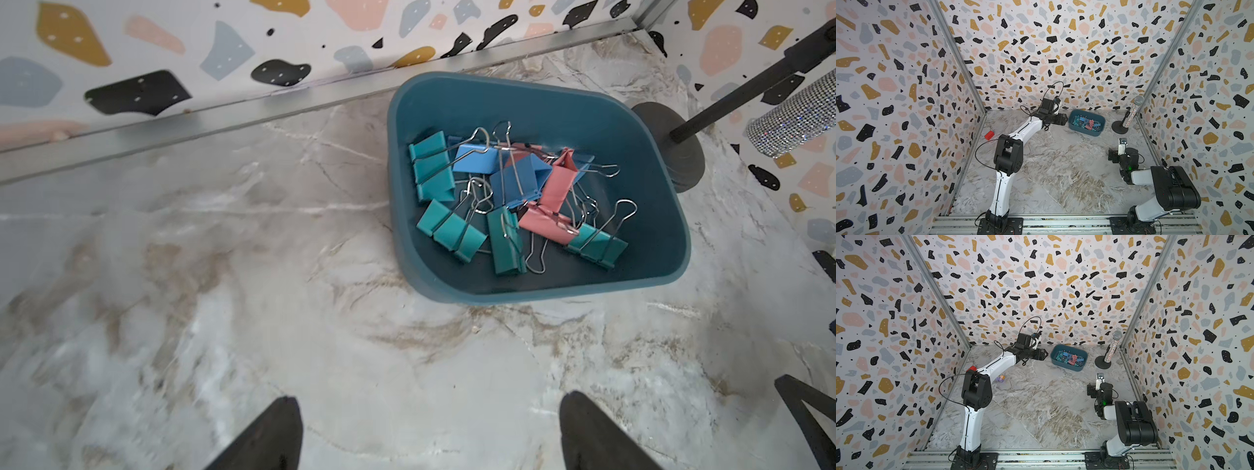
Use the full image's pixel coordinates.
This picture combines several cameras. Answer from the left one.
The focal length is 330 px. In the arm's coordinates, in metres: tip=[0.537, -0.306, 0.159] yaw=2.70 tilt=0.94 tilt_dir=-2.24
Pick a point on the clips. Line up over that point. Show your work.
Clips: at (512, 192)
Going straight down, the gripper lands at: (367, 396)
Offset right in the picture ≈ 0.105 m
Offset up in the picture ≈ 0.144 m
Picture right, in the arm's axes = (cos(yaw), sin(yaw)) = (cos(2.70), sin(2.70)) = (-0.904, 0.427)
Picture up, in the arm's axes = (-sin(yaw), cos(yaw)) = (-0.427, -0.904)
Move = offset right × picture right + offset up × picture up = 0.105 × (-0.904, 0.427) + 0.144 × (-0.427, -0.904) = (-0.156, -0.085) m
Goal = tip + move = (0.537, -0.306) + (-0.156, -0.085) = (0.381, -0.391) m
Distance to move = √((-0.156)² + (-0.085)²) = 0.178 m
Lined up already (within 0.02 m)? 0.178 ≥ 0.02, so no
